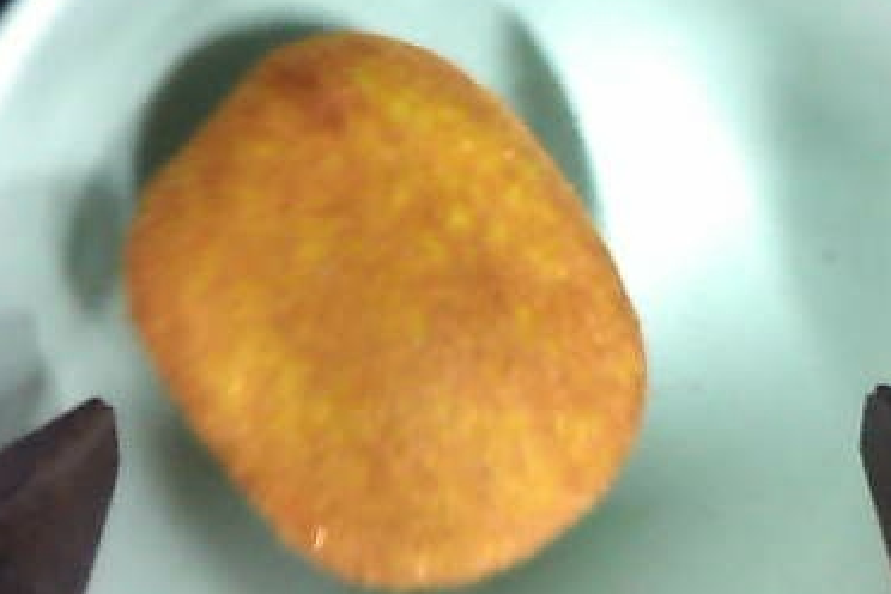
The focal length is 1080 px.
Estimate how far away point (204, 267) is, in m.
0.13
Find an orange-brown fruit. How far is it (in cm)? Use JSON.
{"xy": [384, 305], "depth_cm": 12.6}
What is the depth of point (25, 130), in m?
0.12
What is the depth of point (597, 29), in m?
0.17
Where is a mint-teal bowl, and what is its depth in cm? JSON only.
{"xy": [837, 183], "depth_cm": 16.0}
